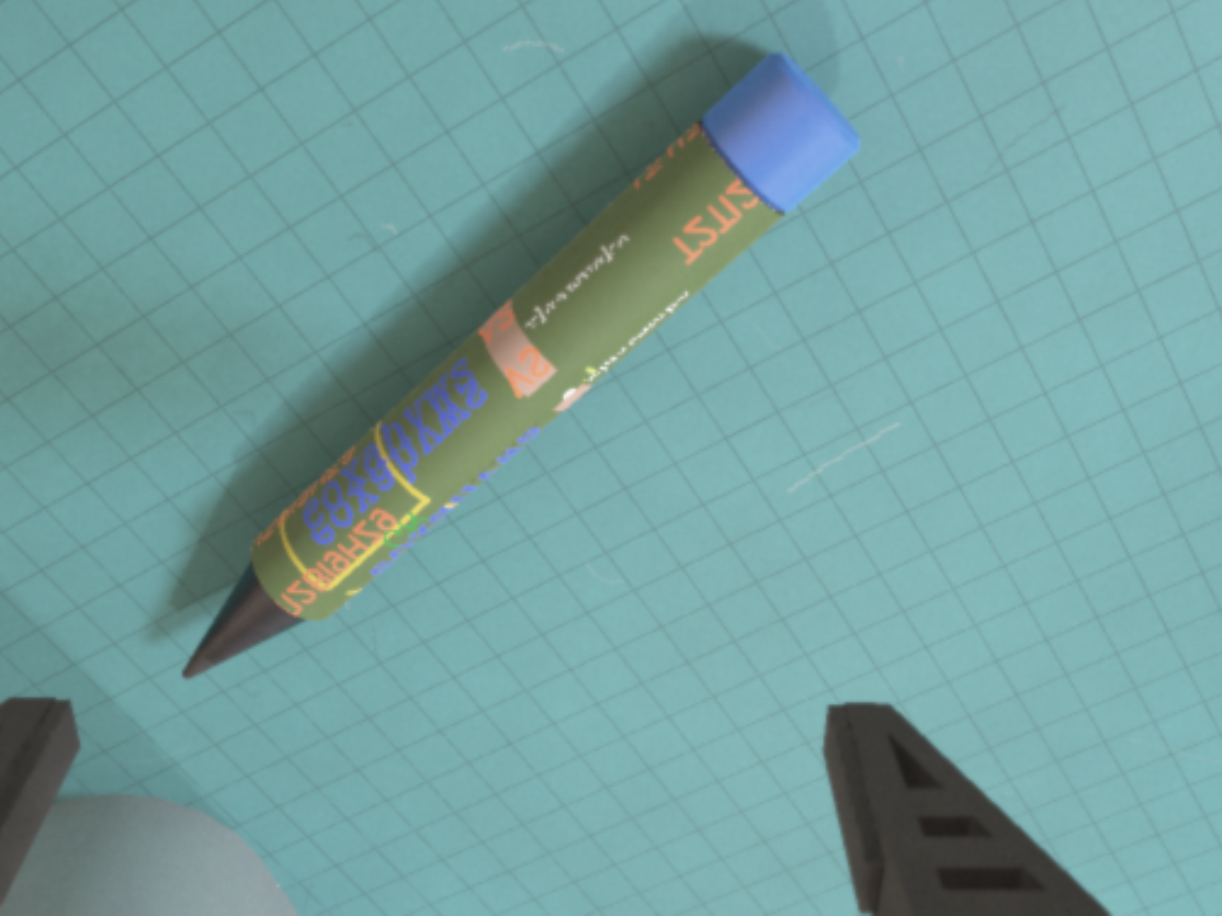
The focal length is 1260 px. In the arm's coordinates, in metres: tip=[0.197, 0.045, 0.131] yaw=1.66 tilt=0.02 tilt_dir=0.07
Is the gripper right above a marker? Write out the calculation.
Marker: pixel (540, 351)
Going straight down, the gripper lands at: (489, 432)
Error right in the picture ≈ 0.007 m
Error up in the picture ≈ 0.013 m
Picture right, in the arm's axes = (cos(yaw), sin(yaw)) = (cos(1.66), sin(1.66)) = (-0.089, 0.996)
Picture up, in the arm's axes = (-sin(yaw), cos(yaw)) = (-0.996, -0.089)
Move = error right × picture right + error up × picture up = 0.007 × (-0.089, 0.996) + 0.013 × (-0.996, -0.089) = (-0.014, 0.006) m
Target = tip + move = (0.197, 0.045) + (-0.014, 0.006) = (0.183, 0.051) m
Length of the move = √((-0.014)² + 0.006²) = 0.015 m
Lined up (within 0.02 m)? 0.015 < 0.02, so yes
